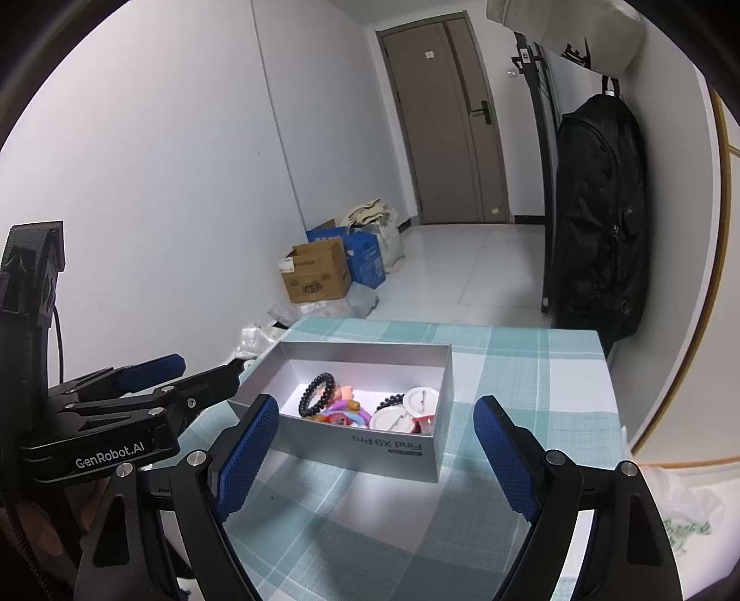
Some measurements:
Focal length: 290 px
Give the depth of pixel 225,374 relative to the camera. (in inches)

5.5 in

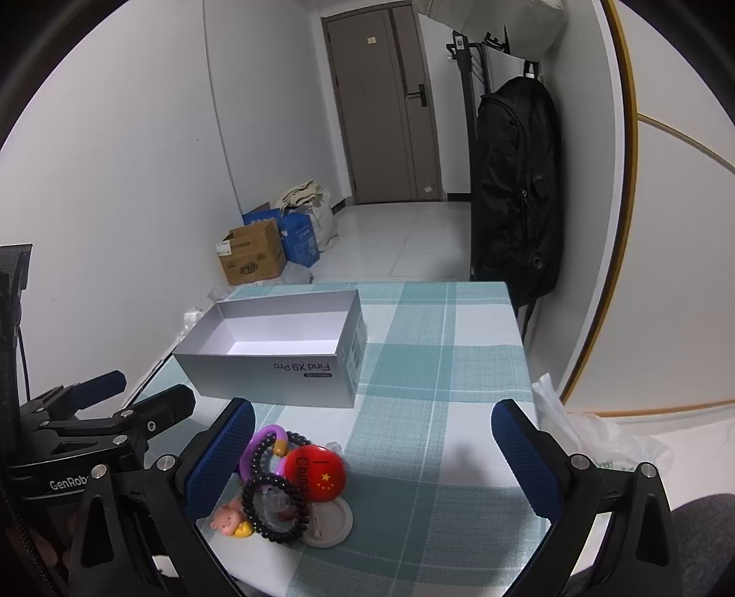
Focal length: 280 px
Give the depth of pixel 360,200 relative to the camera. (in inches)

98.6 in

